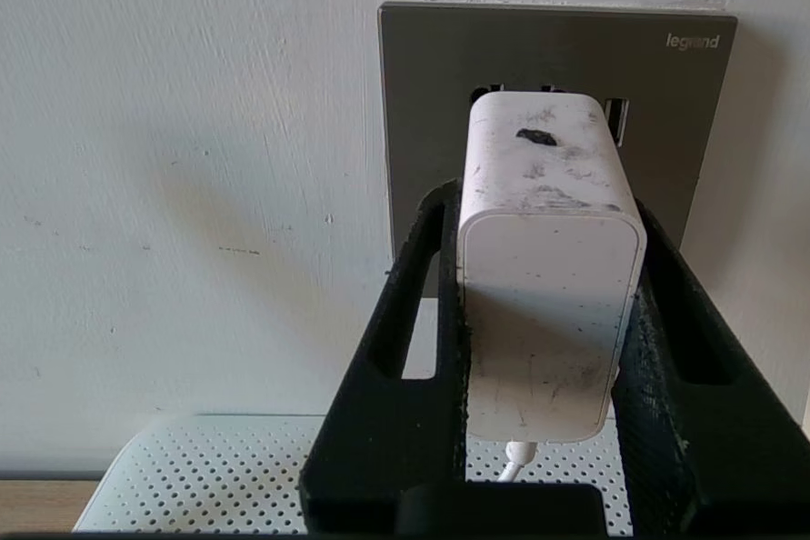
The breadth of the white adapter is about 2.9 cm.
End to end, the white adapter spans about 7.1 cm.
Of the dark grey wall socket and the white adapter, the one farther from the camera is the dark grey wall socket.
